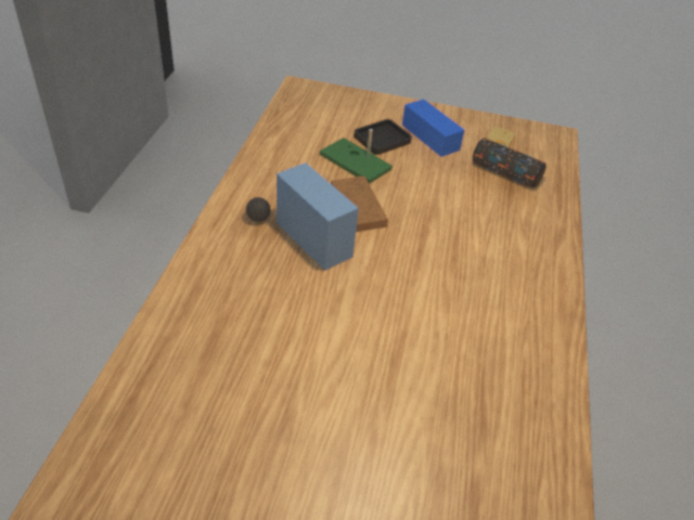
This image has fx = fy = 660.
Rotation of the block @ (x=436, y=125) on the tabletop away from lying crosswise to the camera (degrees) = 56
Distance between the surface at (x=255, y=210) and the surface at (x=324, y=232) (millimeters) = 157
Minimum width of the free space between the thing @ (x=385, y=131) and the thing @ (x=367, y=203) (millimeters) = 99
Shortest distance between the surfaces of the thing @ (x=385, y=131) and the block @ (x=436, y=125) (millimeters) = 20
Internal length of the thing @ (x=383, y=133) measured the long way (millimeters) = 84
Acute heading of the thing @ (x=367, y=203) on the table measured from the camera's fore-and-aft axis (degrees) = 22
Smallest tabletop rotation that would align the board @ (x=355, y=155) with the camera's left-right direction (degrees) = 42
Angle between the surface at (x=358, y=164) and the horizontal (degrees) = 0
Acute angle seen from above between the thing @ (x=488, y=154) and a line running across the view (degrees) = 35
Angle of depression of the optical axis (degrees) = 44
